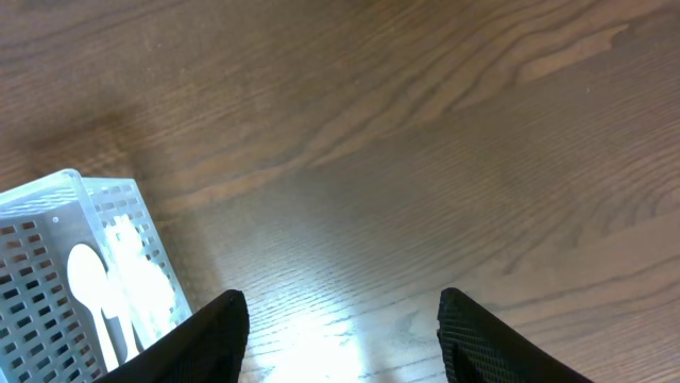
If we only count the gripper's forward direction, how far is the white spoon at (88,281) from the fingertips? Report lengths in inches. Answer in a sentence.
The white spoon at (88,281) is 8.0 inches ahead.
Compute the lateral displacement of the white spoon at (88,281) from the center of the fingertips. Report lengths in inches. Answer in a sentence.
I'd say 10.0 inches left.
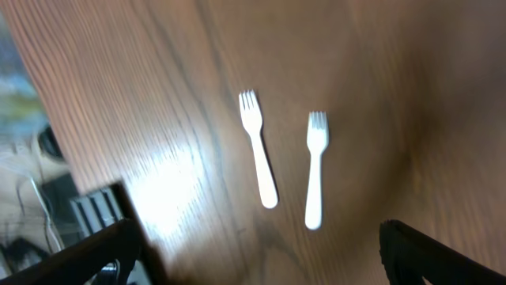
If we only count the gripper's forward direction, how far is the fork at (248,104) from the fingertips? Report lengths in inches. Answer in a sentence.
The fork at (248,104) is 10.8 inches ahead.
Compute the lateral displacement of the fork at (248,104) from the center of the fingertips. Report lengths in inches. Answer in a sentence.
I'd say 0.3 inches left.
